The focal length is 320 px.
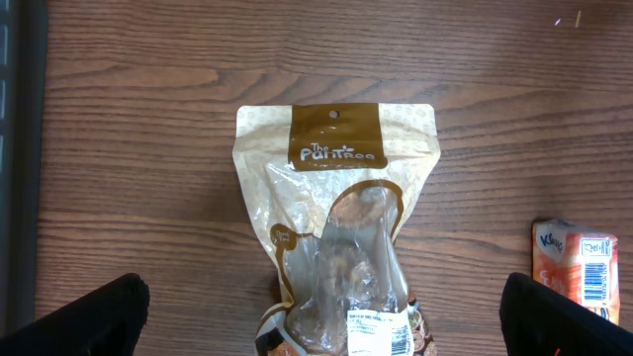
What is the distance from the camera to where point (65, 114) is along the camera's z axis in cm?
25.8

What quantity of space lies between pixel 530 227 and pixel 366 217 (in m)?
0.142

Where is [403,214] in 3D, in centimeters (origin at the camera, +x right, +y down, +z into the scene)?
(6.6, 2.7, 24.6)

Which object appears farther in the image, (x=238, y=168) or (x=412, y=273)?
(x=412, y=273)

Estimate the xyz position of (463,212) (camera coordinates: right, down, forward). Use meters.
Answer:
(0.118, 0.027, 0.259)

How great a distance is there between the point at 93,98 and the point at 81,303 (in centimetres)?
24.2

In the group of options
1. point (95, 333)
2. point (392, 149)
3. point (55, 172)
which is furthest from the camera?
point (55, 172)

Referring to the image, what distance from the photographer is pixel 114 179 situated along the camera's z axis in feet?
0.849

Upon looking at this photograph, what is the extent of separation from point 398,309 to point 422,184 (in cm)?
9.3

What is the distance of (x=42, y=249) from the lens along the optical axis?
25.9 cm

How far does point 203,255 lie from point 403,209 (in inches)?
6.39

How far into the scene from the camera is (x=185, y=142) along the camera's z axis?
0.849 feet

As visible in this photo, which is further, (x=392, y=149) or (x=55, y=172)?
(x=55, y=172)

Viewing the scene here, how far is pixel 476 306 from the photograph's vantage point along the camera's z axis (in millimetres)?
259

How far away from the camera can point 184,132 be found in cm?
25.9

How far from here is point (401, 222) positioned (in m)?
0.251

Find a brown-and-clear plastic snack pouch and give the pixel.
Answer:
(336,188)

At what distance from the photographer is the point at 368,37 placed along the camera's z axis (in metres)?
0.259
